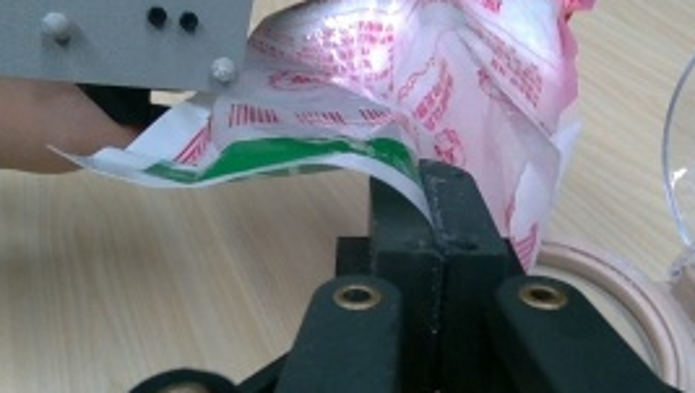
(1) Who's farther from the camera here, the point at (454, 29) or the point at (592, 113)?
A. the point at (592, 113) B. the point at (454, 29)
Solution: A
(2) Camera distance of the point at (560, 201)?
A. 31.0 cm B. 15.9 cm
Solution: A
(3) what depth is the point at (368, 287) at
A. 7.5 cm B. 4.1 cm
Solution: A
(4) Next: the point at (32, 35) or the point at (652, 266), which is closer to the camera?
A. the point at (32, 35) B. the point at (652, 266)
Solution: A
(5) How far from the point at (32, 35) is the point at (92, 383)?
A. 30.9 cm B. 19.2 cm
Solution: B
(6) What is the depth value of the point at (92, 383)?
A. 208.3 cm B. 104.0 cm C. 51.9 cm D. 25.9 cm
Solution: D
